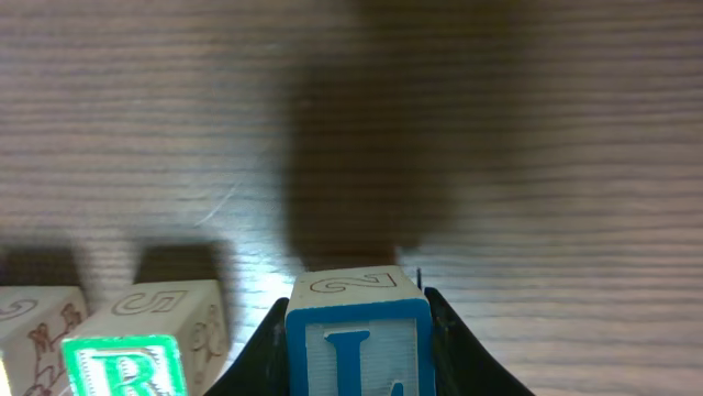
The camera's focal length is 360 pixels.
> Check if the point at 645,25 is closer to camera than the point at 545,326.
Yep.
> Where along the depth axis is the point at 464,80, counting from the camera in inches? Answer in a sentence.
The point at 464,80 lies at roughly 4.0 inches from the camera.
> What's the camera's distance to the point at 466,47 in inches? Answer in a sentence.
Along the camera's viewing axis, the point at 466,47 is 3.9 inches out.
